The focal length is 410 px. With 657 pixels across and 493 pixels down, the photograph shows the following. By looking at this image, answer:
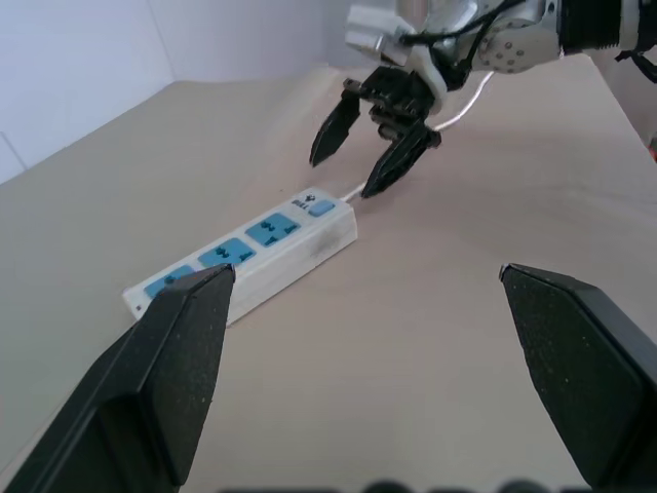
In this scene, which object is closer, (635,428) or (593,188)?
(635,428)

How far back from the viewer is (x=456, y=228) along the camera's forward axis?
318mm

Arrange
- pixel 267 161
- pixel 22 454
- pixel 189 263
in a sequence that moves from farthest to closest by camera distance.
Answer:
pixel 267 161, pixel 189 263, pixel 22 454

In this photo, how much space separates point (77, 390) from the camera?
0.06m

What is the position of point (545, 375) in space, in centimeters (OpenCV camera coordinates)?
(4.4, 2.6, 8.3)

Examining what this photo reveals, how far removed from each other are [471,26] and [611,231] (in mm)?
182

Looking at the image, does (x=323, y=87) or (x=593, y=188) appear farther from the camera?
(x=323, y=87)

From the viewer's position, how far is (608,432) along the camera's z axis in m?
0.06

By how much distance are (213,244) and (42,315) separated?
153 mm

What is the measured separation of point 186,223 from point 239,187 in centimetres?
7.2

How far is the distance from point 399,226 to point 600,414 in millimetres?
272

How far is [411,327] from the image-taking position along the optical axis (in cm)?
24.9

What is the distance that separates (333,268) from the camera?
1.004 ft

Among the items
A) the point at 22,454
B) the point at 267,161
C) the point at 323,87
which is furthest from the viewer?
the point at 323,87

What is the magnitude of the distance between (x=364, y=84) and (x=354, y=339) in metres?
0.23

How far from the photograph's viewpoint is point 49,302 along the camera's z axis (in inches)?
12.98

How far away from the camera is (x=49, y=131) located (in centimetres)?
60.8

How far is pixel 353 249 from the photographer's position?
1.053 ft

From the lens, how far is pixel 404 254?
1.002 feet

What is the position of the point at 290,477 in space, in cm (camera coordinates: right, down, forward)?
(-1.9, 10.7, 18.9)

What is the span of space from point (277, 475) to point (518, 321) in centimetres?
14.9

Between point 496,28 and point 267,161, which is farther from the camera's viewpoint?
point 267,161

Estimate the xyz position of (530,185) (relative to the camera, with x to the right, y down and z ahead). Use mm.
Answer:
(174, -55, 349)
